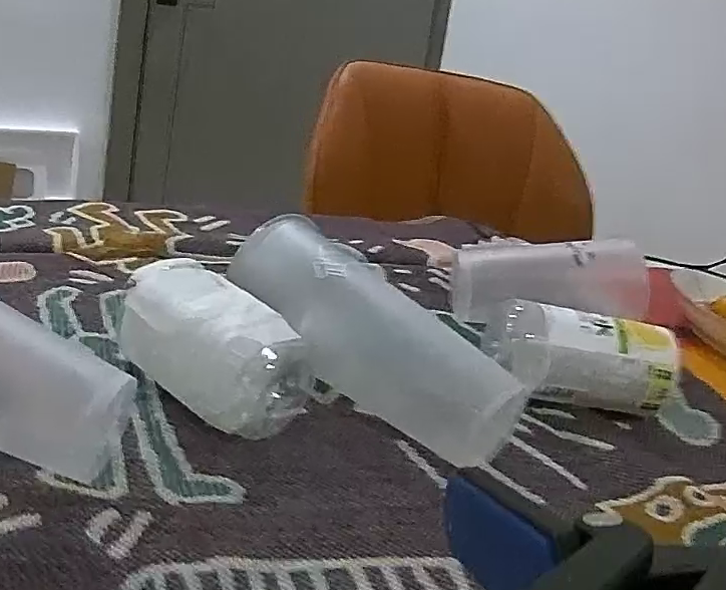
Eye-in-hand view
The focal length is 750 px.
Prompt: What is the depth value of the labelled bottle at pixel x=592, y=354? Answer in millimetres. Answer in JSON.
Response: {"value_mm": 458}

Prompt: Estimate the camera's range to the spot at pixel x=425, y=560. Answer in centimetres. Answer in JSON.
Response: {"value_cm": 32.5}

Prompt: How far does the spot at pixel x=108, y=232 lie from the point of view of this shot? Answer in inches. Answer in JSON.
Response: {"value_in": 23.5}

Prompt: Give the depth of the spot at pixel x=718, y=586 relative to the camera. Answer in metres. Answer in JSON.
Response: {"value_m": 0.077}

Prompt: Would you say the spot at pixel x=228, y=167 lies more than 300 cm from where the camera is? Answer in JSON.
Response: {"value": false}

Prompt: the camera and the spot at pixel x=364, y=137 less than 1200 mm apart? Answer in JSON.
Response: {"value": true}

